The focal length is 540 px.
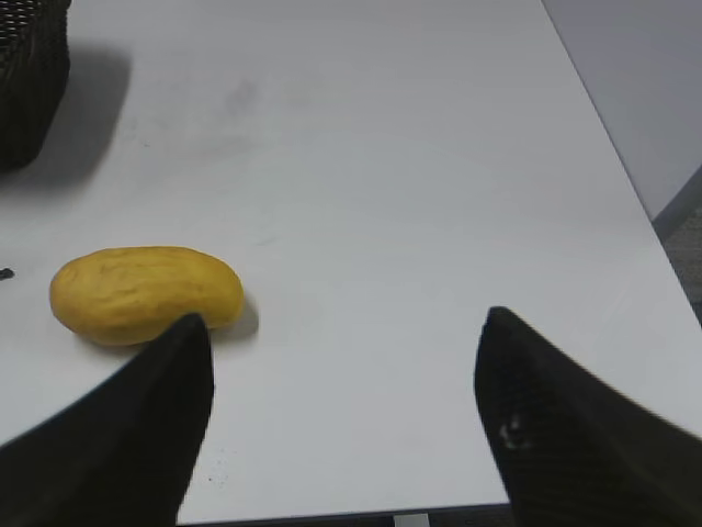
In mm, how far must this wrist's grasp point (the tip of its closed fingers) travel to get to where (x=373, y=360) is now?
226

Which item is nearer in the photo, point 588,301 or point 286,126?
point 588,301

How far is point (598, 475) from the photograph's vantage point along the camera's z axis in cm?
6.9

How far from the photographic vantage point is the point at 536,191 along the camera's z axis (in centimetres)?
43.1

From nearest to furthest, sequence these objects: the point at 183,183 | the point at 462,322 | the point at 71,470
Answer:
the point at 71,470, the point at 462,322, the point at 183,183

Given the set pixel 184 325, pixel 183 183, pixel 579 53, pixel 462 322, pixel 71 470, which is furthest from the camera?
pixel 579 53

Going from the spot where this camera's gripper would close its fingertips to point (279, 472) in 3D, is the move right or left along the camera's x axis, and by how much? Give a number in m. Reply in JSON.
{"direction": "left", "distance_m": 0.040}

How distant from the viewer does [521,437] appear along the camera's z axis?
9.7 cm

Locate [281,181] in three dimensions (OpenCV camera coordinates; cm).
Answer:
(-5.8, -4.9, 42.9)

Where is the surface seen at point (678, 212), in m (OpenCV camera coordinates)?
(0.248, -0.024, 0.415)

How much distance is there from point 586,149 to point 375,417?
29.5cm

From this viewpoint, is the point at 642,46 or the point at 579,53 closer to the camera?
the point at 642,46

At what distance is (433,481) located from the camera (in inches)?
11.80

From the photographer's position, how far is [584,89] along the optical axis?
1.667 feet

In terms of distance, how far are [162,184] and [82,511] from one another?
38.1 centimetres

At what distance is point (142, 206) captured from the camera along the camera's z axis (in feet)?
1.33

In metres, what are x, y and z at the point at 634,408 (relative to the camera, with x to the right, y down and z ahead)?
(0.041, 0.024, 0.080)

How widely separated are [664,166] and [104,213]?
429mm

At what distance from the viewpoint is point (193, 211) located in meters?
0.41

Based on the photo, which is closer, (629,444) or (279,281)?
(629,444)

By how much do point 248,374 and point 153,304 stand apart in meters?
0.07

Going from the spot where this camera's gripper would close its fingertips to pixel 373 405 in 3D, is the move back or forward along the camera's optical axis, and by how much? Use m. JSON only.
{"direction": "forward", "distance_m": 0.203}

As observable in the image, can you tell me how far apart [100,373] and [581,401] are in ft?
1.03

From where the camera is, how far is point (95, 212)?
401mm

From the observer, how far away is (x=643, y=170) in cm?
44.3

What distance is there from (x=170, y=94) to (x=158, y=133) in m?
0.05

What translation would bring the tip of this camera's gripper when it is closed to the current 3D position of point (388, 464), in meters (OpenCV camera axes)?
(0.021, 0.099, 0.183)
